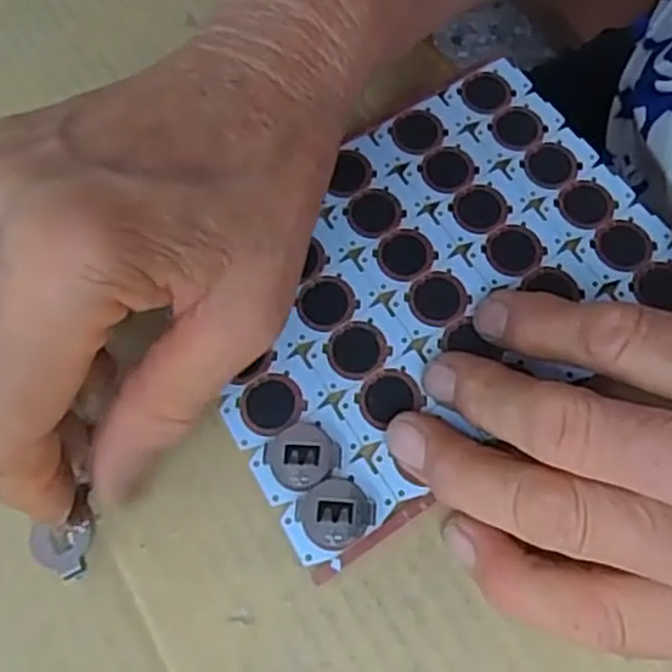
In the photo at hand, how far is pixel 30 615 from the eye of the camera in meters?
0.222

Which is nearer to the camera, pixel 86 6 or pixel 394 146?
pixel 394 146

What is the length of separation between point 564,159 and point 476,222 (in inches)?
1.55

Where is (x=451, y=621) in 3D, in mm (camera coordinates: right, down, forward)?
(31, 72, 213)

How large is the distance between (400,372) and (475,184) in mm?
70

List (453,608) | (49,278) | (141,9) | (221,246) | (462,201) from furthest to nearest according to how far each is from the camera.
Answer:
(141,9) → (462,201) → (453,608) → (221,246) → (49,278)

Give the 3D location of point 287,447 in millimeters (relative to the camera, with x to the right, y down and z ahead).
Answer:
(-13, 30, 225)

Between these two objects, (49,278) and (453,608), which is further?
(453,608)

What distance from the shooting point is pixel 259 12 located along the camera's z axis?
0.195m

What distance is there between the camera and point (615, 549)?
0.593 feet

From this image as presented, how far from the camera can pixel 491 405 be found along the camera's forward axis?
7.78 inches

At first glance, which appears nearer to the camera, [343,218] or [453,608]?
[453,608]

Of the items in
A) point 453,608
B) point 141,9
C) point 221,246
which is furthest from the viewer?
point 141,9

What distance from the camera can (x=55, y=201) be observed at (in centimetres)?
15.8

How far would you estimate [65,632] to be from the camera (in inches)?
8.67

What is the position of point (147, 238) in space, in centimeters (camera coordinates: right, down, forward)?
(-4.0, -2.2, 16.4)

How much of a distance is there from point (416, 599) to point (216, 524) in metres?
0.058

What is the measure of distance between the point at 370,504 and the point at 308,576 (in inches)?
0.97

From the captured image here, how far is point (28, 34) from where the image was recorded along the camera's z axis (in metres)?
0.292

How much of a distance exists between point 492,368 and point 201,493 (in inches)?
3.53

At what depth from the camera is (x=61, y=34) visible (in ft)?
0.958

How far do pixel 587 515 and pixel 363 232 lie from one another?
11.1cm

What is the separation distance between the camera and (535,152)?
0.253 m
